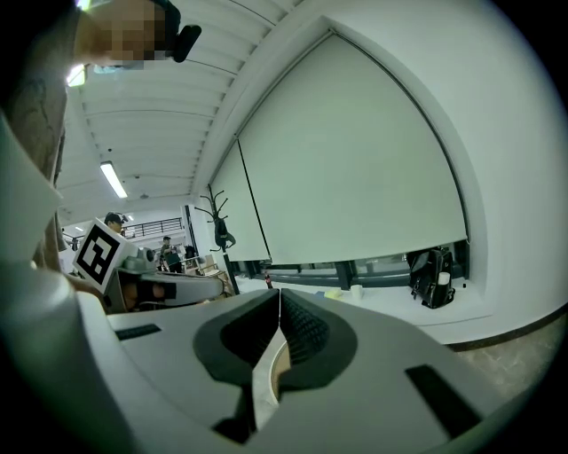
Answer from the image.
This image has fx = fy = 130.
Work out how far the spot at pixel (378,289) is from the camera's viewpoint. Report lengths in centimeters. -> 82.1 cm
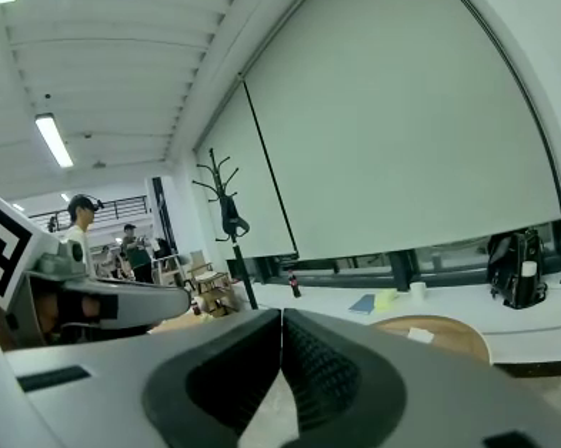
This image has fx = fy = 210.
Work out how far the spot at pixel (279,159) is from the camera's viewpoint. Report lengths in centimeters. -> 176.4 cm
